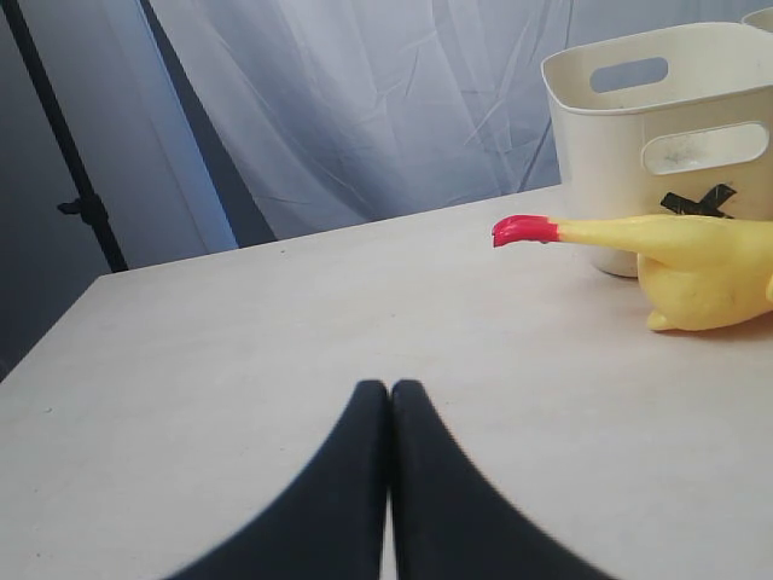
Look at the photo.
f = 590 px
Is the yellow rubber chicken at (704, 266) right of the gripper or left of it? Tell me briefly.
Right, as far as I can tell.
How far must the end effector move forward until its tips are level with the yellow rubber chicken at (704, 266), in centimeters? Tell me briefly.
Close to 25.5 cm.
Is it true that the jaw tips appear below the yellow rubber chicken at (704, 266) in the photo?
Yes.
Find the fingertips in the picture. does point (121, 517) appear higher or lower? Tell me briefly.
In the picture, point (121, 517) appears lower than the fingertips.
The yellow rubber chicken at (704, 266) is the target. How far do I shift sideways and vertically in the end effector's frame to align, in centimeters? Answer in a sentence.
Shift 20.1 cm to the right and 6.4 cm down.
